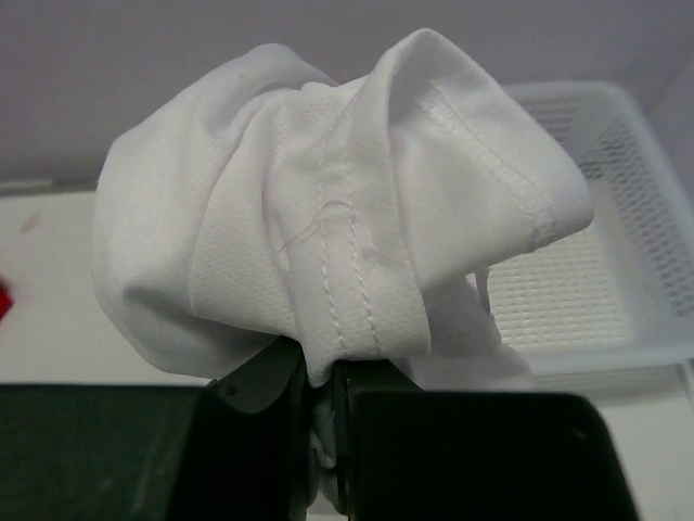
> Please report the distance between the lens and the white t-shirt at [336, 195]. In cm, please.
about 9.9cm
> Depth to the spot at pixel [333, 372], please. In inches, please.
about 3.7in
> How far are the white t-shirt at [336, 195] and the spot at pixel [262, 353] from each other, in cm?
about 4.0cm
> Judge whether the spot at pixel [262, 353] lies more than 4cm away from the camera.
yes
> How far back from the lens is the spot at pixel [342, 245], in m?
about 0.095m
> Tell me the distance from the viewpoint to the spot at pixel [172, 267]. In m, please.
about 0.104m
